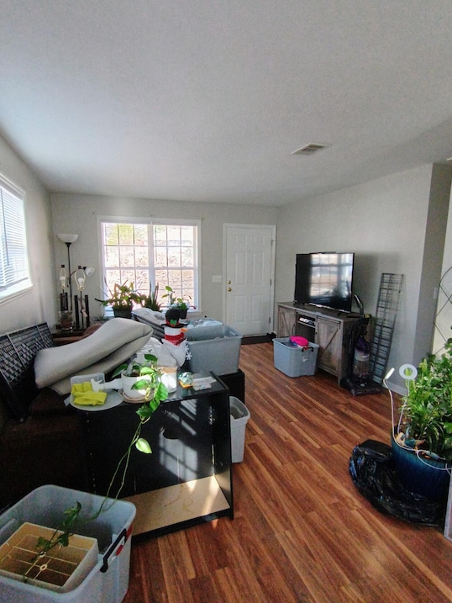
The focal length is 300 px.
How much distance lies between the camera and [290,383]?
361 centimetres

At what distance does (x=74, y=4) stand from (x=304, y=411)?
10.4ft

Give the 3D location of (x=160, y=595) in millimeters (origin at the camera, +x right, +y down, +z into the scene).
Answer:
(-286, 1285, 1293)

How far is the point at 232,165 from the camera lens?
3112 mm

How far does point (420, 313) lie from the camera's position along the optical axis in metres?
3.21

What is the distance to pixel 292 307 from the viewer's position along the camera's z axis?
4415 millimetres

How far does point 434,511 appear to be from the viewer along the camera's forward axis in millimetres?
1711

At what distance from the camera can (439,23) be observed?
1.22 meters

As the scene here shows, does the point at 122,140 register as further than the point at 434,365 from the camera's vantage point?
Yes

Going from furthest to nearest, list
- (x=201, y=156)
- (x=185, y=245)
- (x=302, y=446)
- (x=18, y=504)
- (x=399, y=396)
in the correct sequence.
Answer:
(x=185, y=245)
(x=399, y=396)
(x=201, y=156)
(x=302, y=446)
(x=18, y=504)

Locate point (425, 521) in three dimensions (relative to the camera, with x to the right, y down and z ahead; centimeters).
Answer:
(112, 123, 168)

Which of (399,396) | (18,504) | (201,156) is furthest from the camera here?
(399,396)

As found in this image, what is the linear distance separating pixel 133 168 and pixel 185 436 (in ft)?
9.02

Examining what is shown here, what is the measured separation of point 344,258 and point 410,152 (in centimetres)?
131

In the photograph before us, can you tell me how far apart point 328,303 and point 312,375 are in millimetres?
976

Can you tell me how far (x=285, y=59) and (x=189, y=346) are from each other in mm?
1849

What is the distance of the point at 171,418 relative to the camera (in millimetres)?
1791

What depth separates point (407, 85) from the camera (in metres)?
1.65

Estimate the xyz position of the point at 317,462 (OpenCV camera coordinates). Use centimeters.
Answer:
(67, 119, 219)

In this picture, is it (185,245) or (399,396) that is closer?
(399,396)

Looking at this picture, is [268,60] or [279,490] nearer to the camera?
[268,60]

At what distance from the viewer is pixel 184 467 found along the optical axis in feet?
6.31

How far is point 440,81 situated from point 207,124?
4.57 feet
